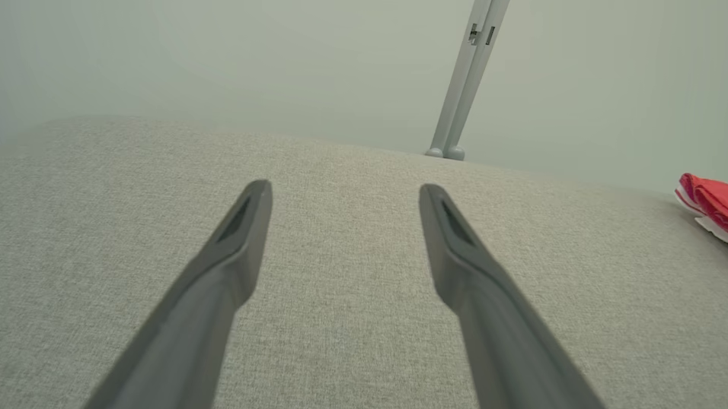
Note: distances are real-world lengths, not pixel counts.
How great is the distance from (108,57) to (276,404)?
2.377ft

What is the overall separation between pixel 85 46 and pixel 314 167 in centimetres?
57.7

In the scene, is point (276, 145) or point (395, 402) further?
point (276, 145)

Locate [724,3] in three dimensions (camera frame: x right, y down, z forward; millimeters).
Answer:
(689, -382, 694)

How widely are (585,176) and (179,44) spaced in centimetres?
91.2

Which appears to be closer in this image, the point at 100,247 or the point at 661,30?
the point at 100,247

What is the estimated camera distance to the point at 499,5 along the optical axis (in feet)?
2.158

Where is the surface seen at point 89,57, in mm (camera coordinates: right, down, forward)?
(-515, -276, 630)

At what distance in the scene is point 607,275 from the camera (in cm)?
32.6

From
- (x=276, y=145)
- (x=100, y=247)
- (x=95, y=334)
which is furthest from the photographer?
(x=276, y=145)

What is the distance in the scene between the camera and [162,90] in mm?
679

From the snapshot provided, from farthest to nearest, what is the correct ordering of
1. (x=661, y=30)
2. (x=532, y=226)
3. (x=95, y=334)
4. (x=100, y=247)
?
(x=661, y=30)
(x=532, y=226)
(x=100, y=247)
(x=95, y=334)

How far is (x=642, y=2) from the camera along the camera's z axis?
679mm

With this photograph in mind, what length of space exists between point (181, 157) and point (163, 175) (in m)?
0.036

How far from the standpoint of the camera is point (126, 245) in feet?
0.823

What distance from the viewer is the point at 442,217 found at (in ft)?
0.298

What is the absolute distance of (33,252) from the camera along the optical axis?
233 mm

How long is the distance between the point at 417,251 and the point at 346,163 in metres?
0.145

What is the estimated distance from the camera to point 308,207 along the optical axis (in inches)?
12.70

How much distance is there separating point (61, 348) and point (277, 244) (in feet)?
0.466

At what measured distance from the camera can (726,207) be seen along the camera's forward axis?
16.10 inches

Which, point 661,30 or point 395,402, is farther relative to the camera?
point 661,30

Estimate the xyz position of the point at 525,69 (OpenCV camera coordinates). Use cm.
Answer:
(31.7, -26.6, 73.2)
